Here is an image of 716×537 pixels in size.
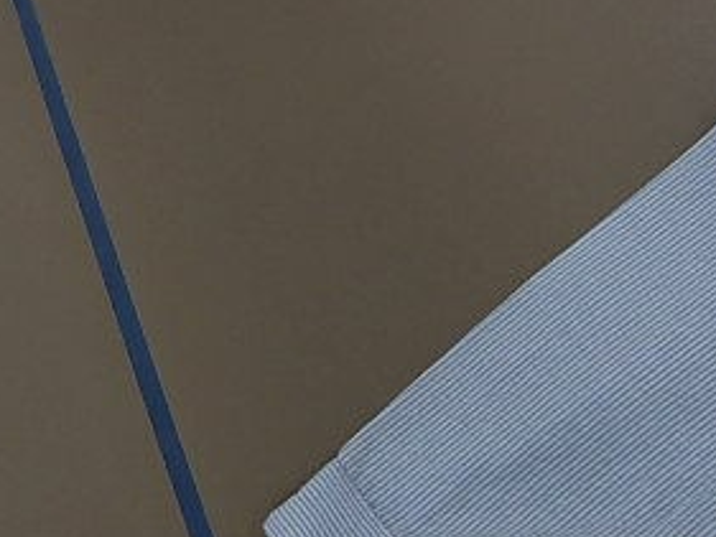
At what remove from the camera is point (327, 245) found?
1.838ft

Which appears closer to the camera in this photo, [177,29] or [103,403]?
[103,403]

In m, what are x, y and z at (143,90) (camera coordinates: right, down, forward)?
(-0.110, -0.092, 0.604)

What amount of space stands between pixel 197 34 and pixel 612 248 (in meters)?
0.239

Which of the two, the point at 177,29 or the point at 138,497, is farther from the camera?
the point at 177,29

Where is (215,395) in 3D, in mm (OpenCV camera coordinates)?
(-66, 58, 542)

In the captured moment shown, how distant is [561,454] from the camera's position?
0.509m

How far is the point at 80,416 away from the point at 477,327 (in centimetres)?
18.8

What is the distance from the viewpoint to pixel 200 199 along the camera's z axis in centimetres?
57.7

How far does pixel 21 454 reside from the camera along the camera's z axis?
0.545 m

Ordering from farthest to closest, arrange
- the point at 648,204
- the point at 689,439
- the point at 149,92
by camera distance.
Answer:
the point at 149,92
the point at 648,204
the point at 689,439

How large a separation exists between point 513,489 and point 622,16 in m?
0.237

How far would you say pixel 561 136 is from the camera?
1.844 ft

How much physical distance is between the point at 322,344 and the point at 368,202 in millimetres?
73

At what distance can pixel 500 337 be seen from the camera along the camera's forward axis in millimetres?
531

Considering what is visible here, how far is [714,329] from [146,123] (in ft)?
0.951

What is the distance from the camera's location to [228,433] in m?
0.535

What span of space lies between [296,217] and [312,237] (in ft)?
0.044

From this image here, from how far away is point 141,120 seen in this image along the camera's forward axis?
59.8 centimetres

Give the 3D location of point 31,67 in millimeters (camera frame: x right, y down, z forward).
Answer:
(-173, -107, 619)

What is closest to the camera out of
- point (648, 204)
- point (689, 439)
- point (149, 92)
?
point (689, 439)

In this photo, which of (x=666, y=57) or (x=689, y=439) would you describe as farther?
(x=666, y=57)

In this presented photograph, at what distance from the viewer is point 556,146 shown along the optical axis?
56.1 centimetres
